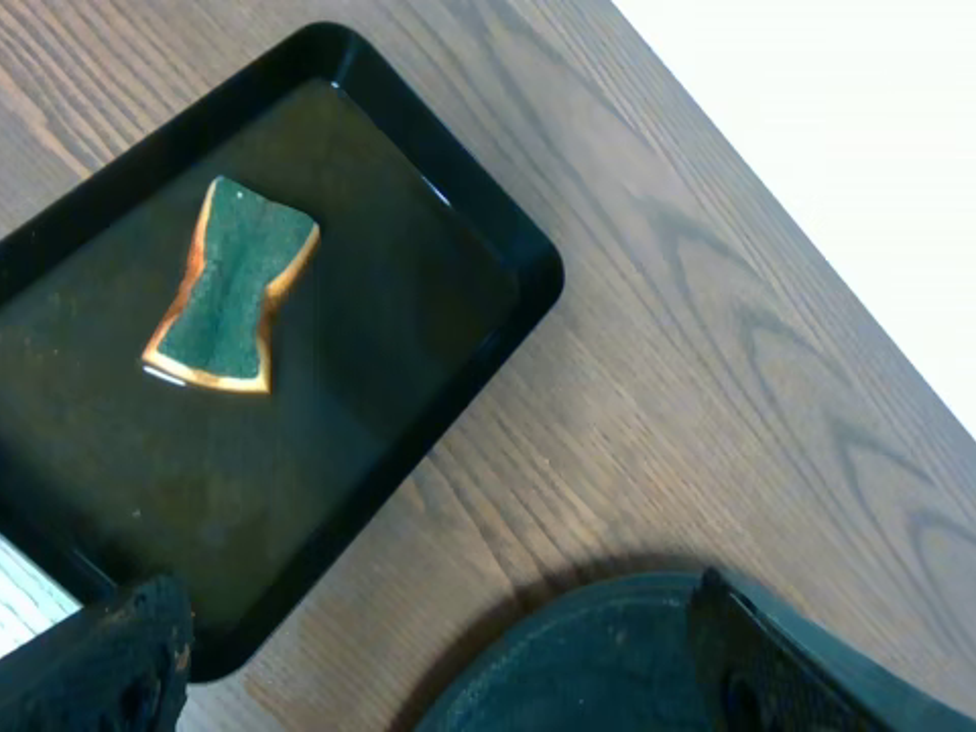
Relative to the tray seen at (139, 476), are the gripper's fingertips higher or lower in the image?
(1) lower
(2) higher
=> 1
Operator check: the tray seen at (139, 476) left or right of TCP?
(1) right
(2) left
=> 2
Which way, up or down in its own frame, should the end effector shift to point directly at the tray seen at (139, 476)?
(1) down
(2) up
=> 1
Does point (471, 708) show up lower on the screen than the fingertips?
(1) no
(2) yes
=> 2
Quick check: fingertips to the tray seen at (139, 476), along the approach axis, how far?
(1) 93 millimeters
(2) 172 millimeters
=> 2
